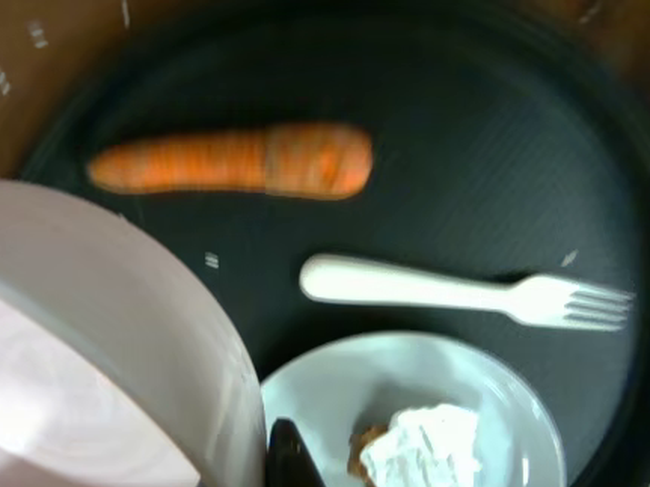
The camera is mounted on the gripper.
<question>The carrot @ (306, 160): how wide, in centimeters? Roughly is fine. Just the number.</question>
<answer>3</answer>
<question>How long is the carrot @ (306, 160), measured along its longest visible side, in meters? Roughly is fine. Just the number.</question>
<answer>0.13</answer>
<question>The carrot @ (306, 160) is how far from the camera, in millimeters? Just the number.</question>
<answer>211</answer>
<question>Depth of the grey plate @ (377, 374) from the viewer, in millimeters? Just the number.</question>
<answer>255</answer>
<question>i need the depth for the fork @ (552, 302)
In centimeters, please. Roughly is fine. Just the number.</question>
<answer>25</answer>
